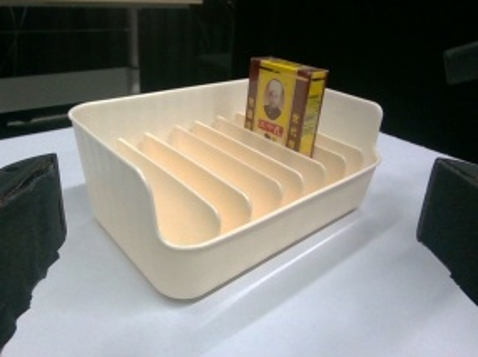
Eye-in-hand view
Q: Can the hand, opened 4cm, get around the box at (286, 84)?
A: no
Q: Which is further off, the box at (286, 84) or the tray?
A: the box
